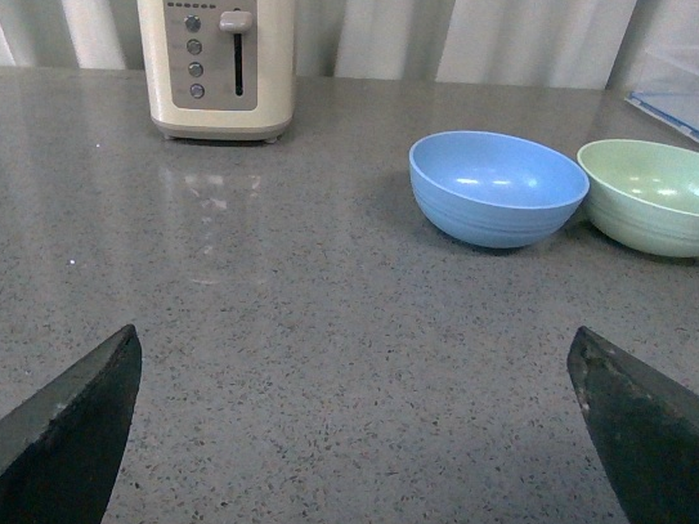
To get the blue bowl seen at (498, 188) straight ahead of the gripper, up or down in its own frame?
down
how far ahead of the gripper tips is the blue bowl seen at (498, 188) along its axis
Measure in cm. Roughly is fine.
about 33 cm
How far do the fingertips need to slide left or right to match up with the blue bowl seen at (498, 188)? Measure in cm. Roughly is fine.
16 cm to the right
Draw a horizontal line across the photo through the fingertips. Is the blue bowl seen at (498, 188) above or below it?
above
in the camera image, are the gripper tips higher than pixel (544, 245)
no
